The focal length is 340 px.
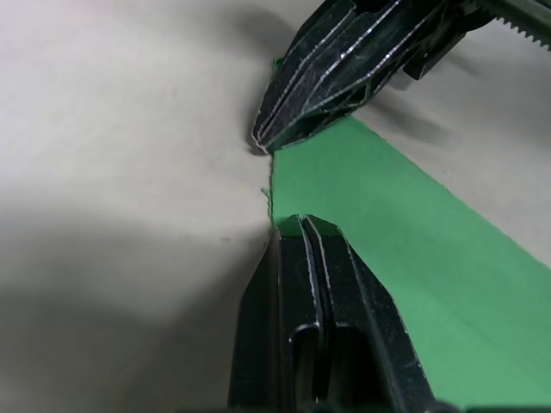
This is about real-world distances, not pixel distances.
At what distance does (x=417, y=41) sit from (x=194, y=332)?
0.10m

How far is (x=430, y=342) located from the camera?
0.09 m

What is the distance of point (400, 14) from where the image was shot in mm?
98

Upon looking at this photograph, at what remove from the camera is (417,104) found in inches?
5.46

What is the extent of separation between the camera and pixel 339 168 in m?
0.11

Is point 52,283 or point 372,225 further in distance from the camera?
point 372,225

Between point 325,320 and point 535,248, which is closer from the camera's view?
point 325,320

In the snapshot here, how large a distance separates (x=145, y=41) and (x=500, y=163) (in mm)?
144

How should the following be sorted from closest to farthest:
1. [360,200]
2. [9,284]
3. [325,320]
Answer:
[325,320] < [9,284] < [360,200]

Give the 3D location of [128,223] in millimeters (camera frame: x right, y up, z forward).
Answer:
(-40, -5, 93)

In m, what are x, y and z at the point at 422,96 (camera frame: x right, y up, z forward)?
(0.061, 0.046, 0.141)

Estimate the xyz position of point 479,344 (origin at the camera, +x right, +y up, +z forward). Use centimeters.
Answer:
(5.7, -3.9, 9.4)

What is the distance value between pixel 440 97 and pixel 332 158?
2.65 inches

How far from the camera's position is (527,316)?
0.326ft

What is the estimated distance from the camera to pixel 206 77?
0.12 metres

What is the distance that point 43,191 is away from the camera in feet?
0.30

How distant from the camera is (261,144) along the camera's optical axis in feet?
0.35

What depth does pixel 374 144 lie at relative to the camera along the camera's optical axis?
0.12m

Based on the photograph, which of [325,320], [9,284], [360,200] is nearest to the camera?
[325,320]

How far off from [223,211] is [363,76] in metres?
0.06

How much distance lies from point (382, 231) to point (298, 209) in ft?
0.09

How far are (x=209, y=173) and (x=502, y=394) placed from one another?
0.10 m
